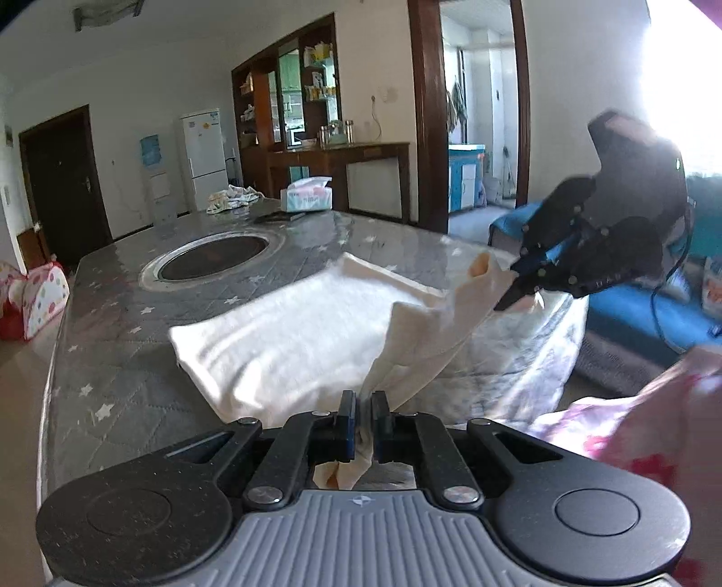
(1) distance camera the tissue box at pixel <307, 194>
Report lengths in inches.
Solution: About 31.1 in
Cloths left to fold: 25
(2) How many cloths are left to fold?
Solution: There are 25 cloths left to fold.
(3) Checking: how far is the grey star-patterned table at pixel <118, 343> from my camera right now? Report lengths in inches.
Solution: About 14.1 in
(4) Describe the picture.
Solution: Two black grippers hold a pale cloth over a grey table with a star pattern, with a fridge and doorways in the background.
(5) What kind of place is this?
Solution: A room in a home
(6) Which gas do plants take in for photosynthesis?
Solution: Plants take in carbon dioxide for photosynthesis.
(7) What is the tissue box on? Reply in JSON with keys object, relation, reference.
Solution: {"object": "tissue box", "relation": "on", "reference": "table"}
